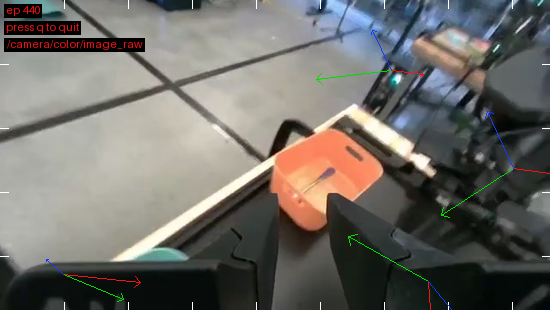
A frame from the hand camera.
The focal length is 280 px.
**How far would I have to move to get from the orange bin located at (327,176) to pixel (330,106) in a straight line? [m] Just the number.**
1.94

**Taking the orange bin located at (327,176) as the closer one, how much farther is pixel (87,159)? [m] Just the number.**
0.79

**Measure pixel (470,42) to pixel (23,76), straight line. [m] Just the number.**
2.78

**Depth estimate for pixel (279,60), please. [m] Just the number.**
2.77

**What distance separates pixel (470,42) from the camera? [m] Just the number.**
1.78

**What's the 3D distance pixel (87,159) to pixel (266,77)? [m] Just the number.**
1.56

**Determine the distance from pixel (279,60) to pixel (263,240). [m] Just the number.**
2.88

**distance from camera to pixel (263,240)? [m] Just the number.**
0.07

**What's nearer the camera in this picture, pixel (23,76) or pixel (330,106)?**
pixel (23,76)

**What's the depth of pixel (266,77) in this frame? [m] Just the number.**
2.47

